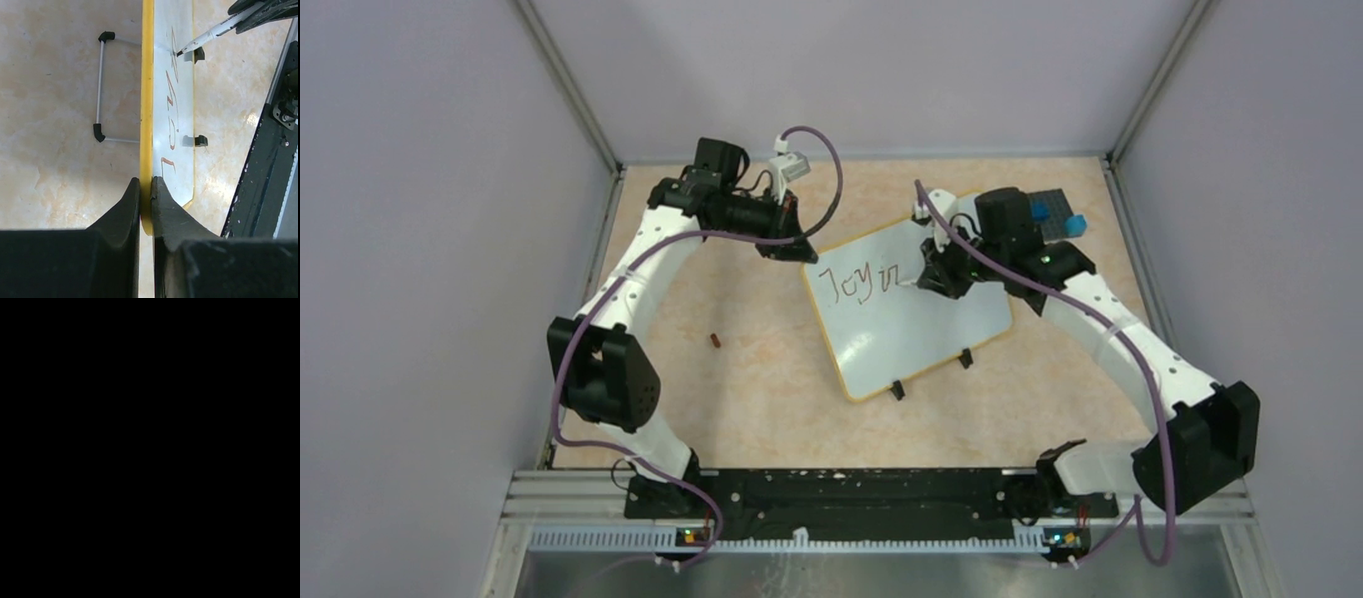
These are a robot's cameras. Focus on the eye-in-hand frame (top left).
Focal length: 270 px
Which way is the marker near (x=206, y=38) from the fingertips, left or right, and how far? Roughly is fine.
Right: 5cm
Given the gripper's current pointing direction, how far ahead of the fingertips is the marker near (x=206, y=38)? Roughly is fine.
15cm
